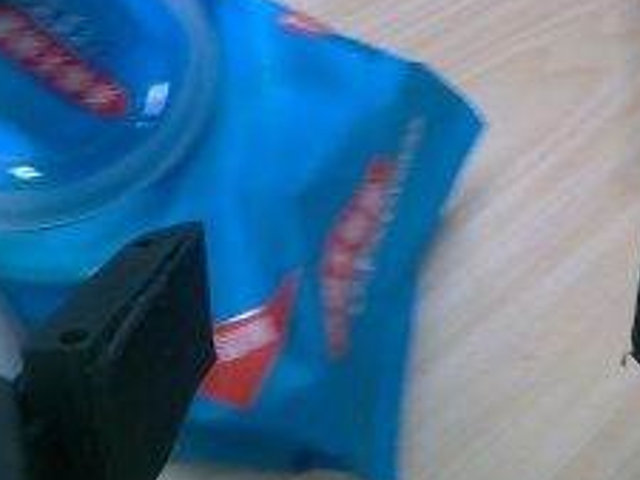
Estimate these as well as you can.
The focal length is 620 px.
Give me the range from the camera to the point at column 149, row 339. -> 0.075 m
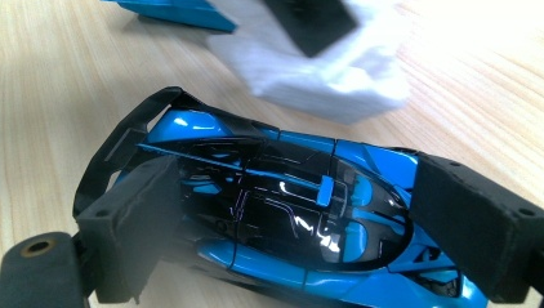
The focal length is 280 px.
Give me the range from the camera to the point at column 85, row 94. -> 0.180 m
